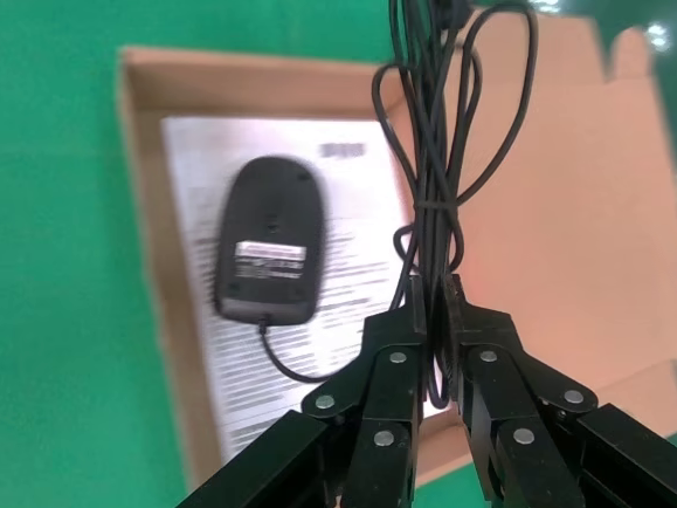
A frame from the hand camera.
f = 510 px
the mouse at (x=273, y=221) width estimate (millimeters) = 58
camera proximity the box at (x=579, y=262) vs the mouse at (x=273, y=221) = mouse
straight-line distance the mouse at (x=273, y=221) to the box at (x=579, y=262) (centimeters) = 21.1
